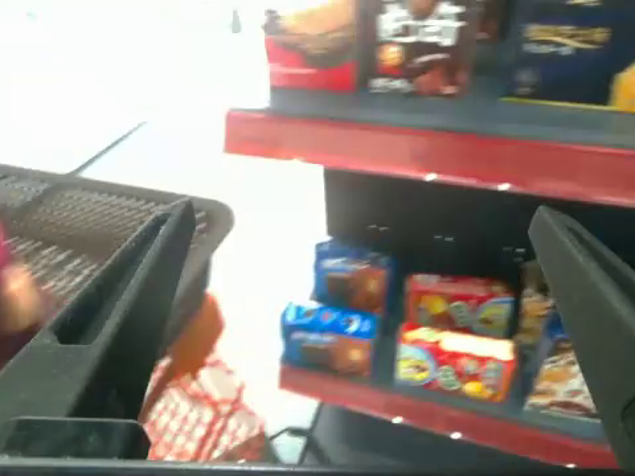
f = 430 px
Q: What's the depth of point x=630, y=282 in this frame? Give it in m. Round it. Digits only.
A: 0.09
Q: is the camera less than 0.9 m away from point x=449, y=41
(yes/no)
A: Yes
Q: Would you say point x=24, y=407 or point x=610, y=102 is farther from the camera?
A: point x=610, y=102
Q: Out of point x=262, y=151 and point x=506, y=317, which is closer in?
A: point x=262, y=151
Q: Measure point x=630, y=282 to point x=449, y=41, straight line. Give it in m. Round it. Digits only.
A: 0.34
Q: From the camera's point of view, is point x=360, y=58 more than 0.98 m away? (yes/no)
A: No
